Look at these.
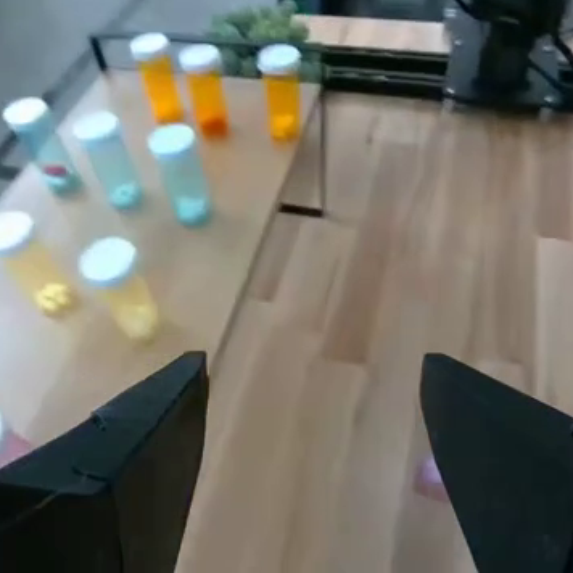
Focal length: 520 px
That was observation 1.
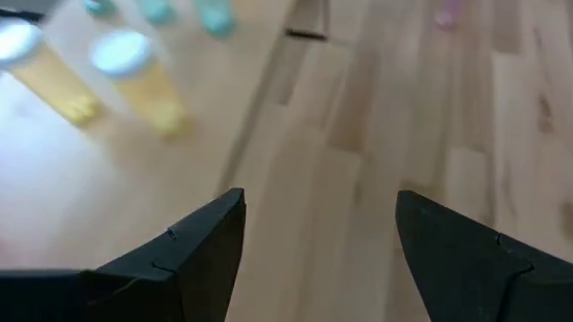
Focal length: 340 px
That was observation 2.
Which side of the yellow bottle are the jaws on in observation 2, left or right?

right

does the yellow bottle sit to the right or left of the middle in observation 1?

left

